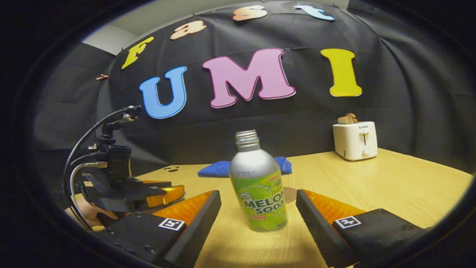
[request] What gripper opening do I need for the bottle?
A: 40 mm
B: 61 mm
C: 27 mm
D: 92 mm
[reply] B
[request] i need the depth for the toaster
A: 446 mm
B: 212 mm
[reply] A
[request] How far away from the viewer does the bottle sit?
A: 67 mm
B: 173 mm
C: 108 mm
[reply] B
